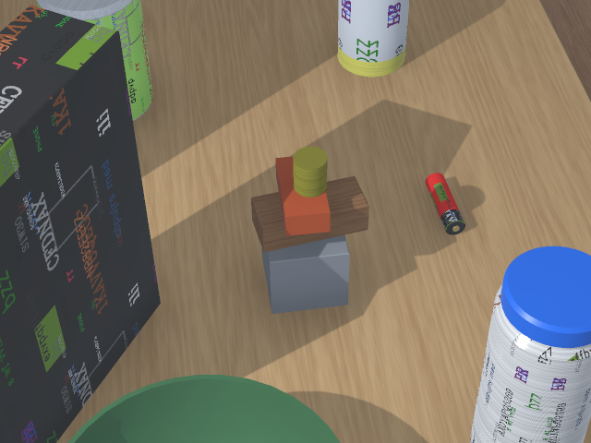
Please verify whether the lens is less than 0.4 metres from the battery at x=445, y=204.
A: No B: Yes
A

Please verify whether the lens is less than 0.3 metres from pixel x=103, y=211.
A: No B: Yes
A

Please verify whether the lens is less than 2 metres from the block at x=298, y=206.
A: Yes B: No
A

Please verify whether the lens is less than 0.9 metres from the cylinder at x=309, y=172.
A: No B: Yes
B

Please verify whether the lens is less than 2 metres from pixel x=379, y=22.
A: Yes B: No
A

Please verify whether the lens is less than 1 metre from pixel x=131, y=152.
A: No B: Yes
B

